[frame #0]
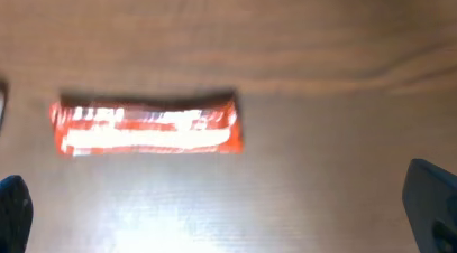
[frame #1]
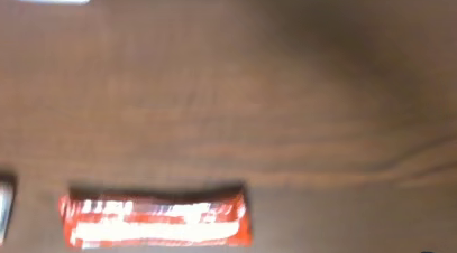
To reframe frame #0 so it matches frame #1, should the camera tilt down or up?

up

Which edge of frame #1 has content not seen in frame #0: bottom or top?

top

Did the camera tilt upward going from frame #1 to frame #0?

no

